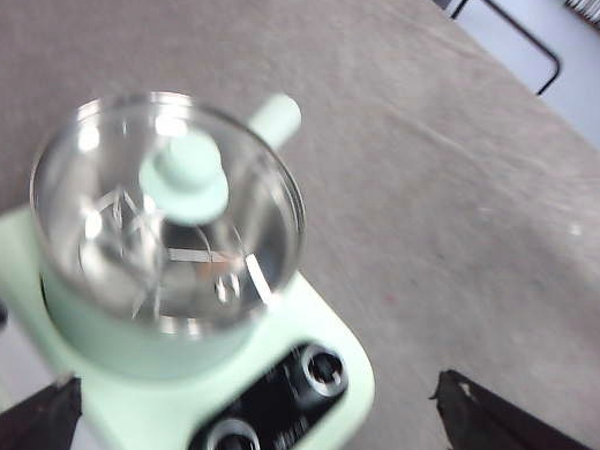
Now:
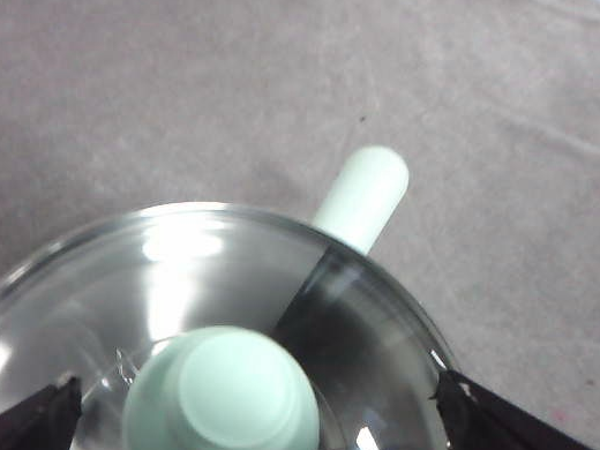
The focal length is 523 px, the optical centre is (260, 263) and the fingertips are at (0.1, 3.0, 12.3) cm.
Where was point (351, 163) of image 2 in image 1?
[267, 100]
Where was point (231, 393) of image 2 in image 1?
[193, 157]
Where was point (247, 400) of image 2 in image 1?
[200, 161]
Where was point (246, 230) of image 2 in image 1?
[202, 118]
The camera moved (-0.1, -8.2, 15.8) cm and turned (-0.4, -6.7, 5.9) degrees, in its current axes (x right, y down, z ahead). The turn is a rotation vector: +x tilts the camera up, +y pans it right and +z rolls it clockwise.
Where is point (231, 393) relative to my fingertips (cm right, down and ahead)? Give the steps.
In image 1: (193, 157)
Lens distortion: small
With the camera's turn undone = (193, 157) rotated by (0.4, 6.7, -5.9) degrees = (244, 158)
Parallax in y = 158 - 393 = -235 px
Pixels from centre = 158 - 263 = -105 px
Depth = (focal length × move down - pixels from centre × move ahead) / parallax = (523 × (-8.2) - (-105) × 15.8) / (-235) = (-4288.6 - (-1659)) / (-235) = -2629.6 / (-235) = 11.2 cm
Right of the camera = (x - centre x) × depth / focal length = (231 - 260) × 11.2 / 523 = -0.6 cm
Down from the camera = (y - centre y) × depth / focal length = (393 - 263) × 11.2 / 523 = 2.8 cm
Offset = (right, down, depth) - fingertips = (-0.6, 2.8, 11.2) - (0.1, 3.0, 12.3) = (-0.7, -0.2, -1.1) cm
Between the fingers? yes
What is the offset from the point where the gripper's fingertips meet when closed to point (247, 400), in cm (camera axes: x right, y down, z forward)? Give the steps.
In image 1: (200, 161)
Lens distortion: small
With the camera's turn undone = (200, 161) rotated by (0.4, 6.7, -5.9) degrees = (251, 162)
Parallax in y = 162 - 400 = -238 px
Pixels from centre = 162 - 263 = -101 px
Depth = (focal length × move down - pixels from centre × move ahead) / parallax = (523 × (-8.2) - (-101) × 15.8) / (-238) = (-4288.6 - (-1595.8)) / (-238) = -2692.8 / (-238) = 11.3 cm
Right of the camera = (x - centre x) × depth / focal length = (247 - 260) × 11.3 / 523 = -0.3 cm
Down from the camera = (y - centre y) × depth / focal length = (400 - 263) × 11.3 / 523 = 3.0 cm
Offset = (right, down, depth) - fingertips = (-0.3, 3.0, 11.3) - (0.1, 3.0, 12.3) = (-0.4, 0.0, -1.0) cm
Between the fingers? yes
